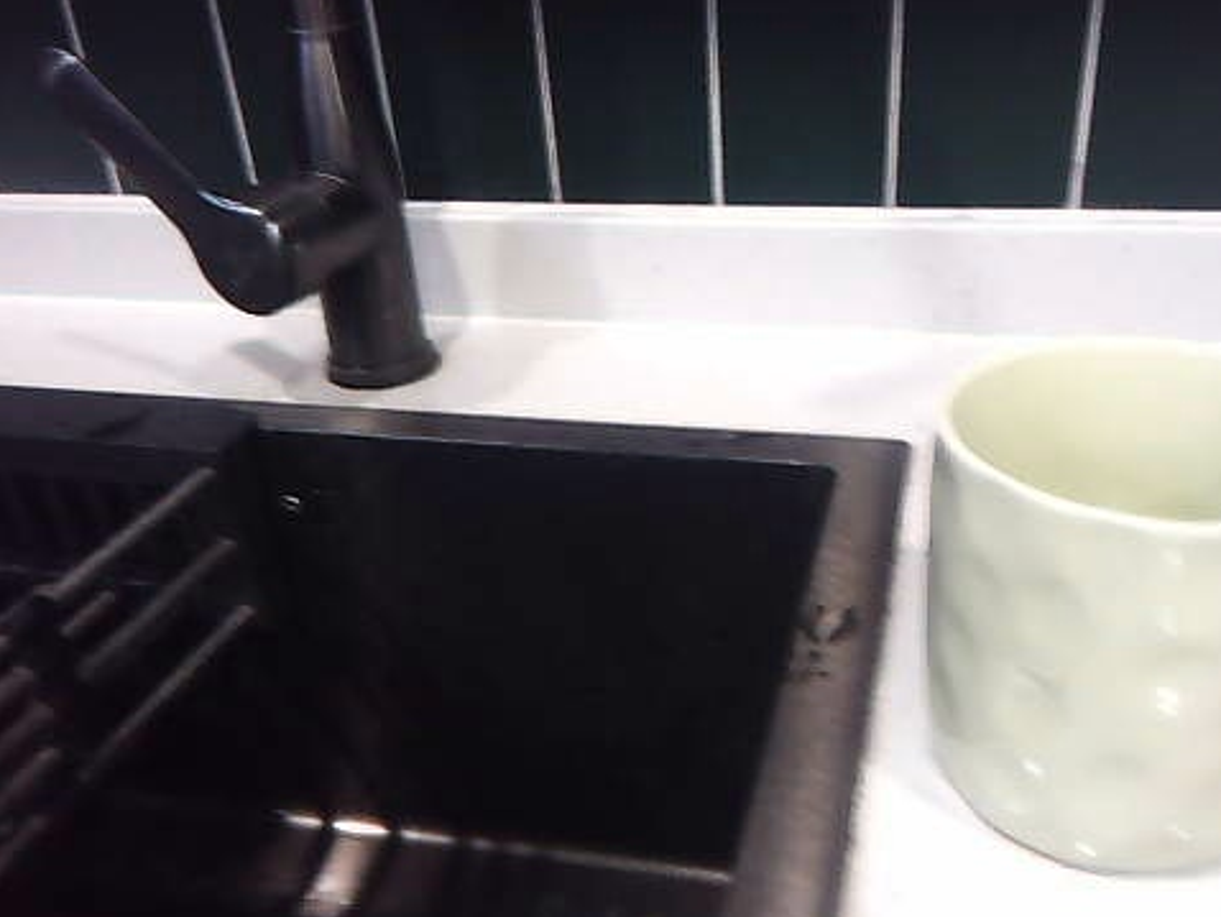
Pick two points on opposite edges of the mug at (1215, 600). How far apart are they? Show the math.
Actual span ≈ 11.4 cm
Opposite edges: (1215, 353), (1215, 864)
Apparent span = 864 - 353 = 511 px
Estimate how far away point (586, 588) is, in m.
0.46
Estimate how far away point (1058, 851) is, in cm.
25.6
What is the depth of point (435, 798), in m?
0.53
